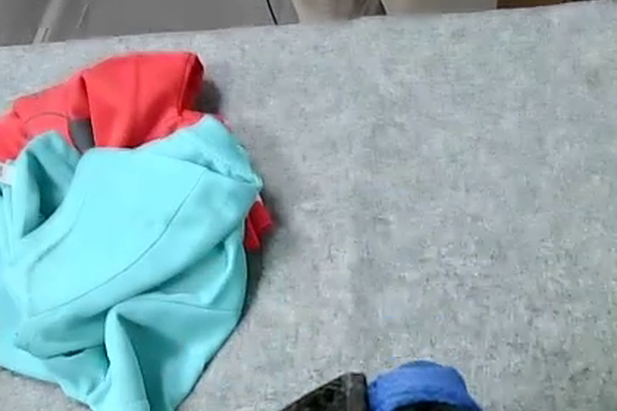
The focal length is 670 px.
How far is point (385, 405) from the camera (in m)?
0.13
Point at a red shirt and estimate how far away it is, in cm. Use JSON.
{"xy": [132, 88], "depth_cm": 43.6}
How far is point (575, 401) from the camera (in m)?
0.37
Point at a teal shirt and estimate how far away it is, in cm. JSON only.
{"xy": [124, 259], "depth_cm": 39.3}
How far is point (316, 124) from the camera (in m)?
0.48
